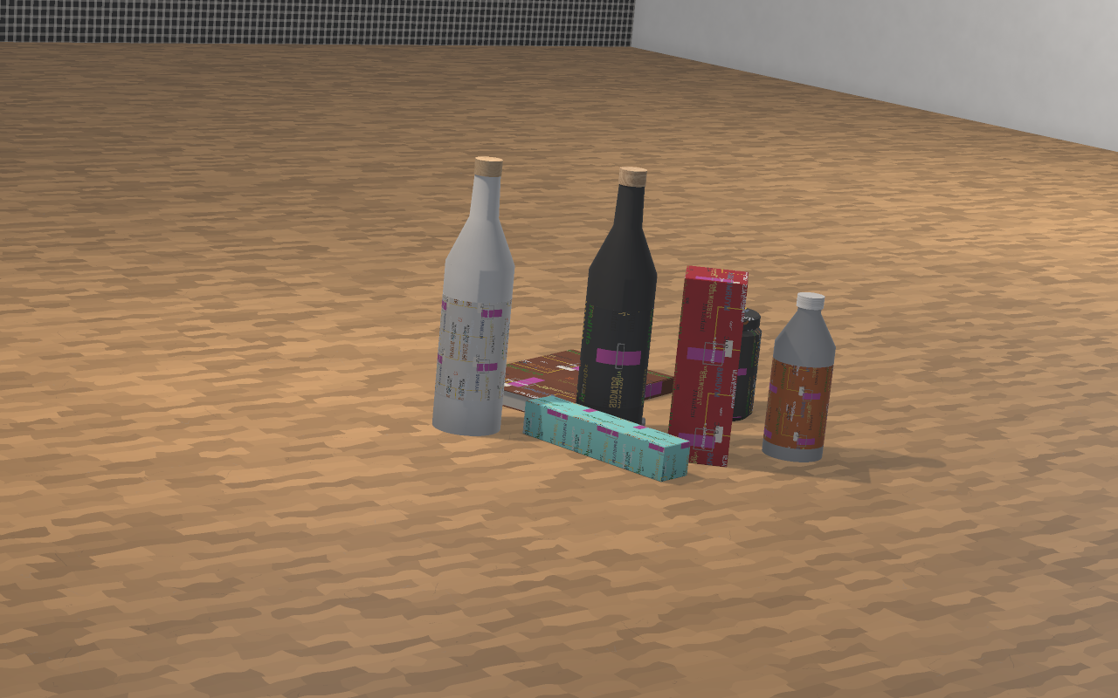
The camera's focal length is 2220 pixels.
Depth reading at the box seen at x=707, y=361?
2.38 m
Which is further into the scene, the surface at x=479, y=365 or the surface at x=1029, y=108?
the surface at x=1029, y=108
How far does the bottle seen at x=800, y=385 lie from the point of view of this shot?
2.43 m
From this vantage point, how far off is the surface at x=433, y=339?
2.84 m
